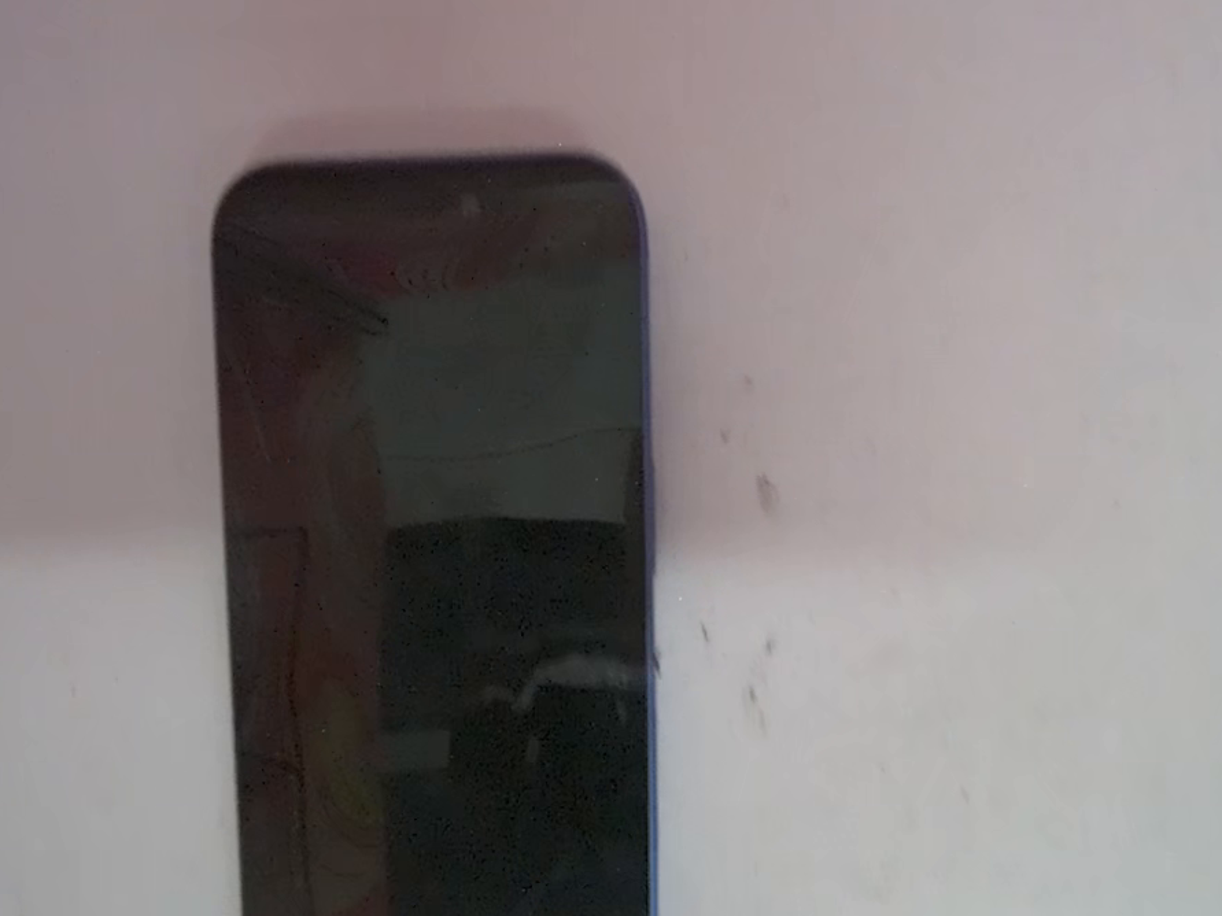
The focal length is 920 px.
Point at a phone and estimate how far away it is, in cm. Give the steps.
Pixel: (434, 292)
Edges: (230, 629), (649, 619)
Apparent size = sqrt((649 - 230)^2 + (629 - 619)^2) = 419 px
True size ≈ 6.9 cm
Depth = focal length * true size / apparent size = 920 * 6.9 / 419 = 15.2 cm
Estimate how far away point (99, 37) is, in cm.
15.5
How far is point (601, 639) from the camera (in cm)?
15.1
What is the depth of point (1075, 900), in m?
0.158
